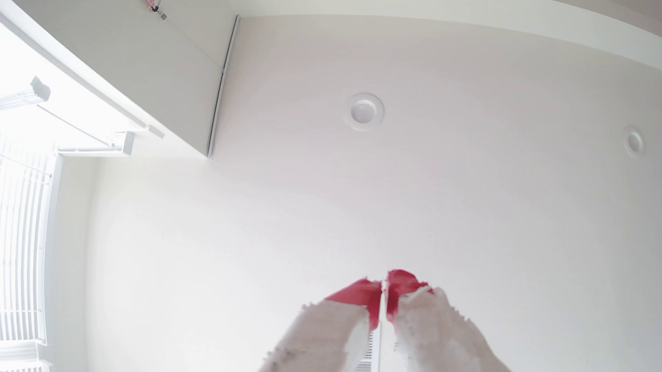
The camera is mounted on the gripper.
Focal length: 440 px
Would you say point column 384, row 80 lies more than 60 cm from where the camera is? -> yes
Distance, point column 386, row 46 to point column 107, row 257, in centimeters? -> I'd say 105.1 cm.
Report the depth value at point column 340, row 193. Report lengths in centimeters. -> Maybe 109.4 cm.
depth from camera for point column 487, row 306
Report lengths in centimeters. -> It's roughly 99.2 cm from the lens.
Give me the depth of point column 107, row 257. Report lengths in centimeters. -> Its depth is about 118.7 cm.
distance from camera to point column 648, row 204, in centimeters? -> 95.8 cm.
